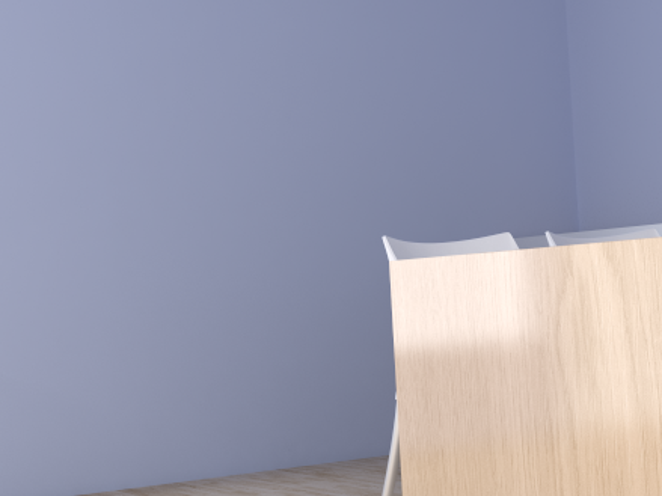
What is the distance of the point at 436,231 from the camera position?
18.1 ft

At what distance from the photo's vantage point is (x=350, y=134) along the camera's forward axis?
5309 mm

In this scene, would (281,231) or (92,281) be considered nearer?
(92,281)

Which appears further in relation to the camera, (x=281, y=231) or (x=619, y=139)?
(x=619, y=139)

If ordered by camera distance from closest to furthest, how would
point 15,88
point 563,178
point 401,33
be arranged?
point 15,88
point 401,33
point 563,178

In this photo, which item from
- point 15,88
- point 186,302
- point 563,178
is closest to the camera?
point 15,88

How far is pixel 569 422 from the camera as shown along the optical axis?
109 inches

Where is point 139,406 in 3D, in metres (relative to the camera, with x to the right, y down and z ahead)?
(-0.68, 0.56, 4.71)

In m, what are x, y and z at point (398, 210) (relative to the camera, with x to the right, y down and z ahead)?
(0.27, -0.15, 5.43)

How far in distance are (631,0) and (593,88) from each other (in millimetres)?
402

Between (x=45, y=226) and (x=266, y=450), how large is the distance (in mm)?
1199

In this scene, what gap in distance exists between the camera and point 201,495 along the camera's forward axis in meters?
4.43

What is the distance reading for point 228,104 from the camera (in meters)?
5.00

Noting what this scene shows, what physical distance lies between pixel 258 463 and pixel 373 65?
5.41 ft

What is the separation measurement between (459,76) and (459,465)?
9.43 ft

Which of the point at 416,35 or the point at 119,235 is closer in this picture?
the point at 119,235

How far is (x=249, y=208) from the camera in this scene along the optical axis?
16.5 feet

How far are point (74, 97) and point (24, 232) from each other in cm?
52

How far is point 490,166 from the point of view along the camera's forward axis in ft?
18.7

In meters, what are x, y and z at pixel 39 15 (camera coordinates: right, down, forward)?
(-1.01, -0.81, 4.59)

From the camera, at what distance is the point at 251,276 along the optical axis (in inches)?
197

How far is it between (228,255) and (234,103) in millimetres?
574

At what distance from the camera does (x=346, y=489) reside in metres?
4.43
